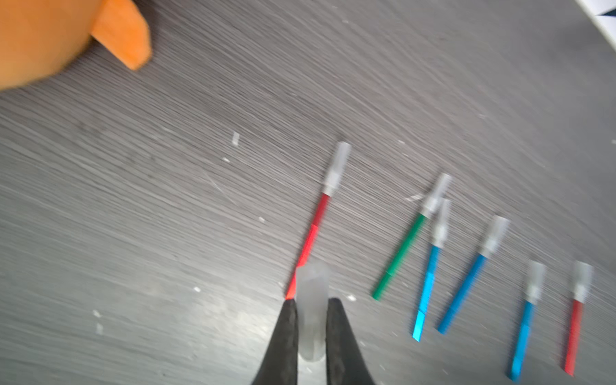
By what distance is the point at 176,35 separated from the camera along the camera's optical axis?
0.173 metres

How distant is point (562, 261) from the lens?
0.312m

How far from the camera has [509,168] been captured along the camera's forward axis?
0.277m

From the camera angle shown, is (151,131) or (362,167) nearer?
(151,131)

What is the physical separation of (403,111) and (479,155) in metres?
0.110

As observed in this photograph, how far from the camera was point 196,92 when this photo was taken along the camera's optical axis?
179 mm

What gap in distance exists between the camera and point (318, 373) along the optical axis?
0.223 meters

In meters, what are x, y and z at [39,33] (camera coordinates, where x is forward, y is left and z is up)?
(0.123, 0.148, 0.082)

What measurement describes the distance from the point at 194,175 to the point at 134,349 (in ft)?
0.433

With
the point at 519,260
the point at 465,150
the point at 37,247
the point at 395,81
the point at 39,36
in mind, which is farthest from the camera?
the point at 519,260

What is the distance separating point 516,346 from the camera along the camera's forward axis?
0.295 meters

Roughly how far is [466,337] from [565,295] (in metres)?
0.174

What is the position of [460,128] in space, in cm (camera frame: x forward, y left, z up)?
(25.3, -17.0, 6.7)

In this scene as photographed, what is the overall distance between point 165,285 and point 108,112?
12.7cm

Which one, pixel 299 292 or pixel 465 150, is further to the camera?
pixel 465 150

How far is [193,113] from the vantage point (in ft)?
0.590

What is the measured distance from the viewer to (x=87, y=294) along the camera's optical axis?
169 mm

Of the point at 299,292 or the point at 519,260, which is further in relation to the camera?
the point at 519,260

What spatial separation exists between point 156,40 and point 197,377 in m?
0.252

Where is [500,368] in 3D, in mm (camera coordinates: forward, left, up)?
(290, -236, -203)

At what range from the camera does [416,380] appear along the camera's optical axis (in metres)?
0.255

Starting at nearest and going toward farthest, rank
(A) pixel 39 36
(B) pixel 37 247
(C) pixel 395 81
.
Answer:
(A) pixel 39 36 < (B) pixel 37 247 < (C) pixel 395 81

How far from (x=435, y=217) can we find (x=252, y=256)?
0.194 metres
